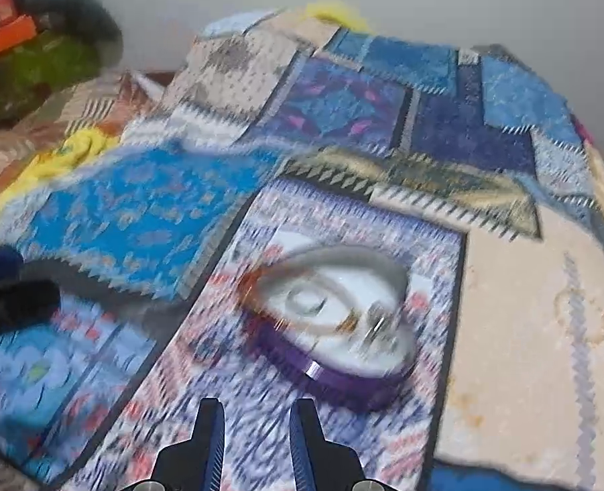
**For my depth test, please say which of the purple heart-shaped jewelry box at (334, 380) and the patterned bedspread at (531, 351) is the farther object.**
Probably the patterned bedspread.

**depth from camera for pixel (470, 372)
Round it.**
About 0.23 m.

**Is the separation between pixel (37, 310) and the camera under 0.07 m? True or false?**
False.

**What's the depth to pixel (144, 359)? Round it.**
The camera is 0.23 m from pixel (144, 359).

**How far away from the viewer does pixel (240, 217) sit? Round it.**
It's about 0.32 m away.

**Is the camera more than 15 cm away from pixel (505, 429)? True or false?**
True.

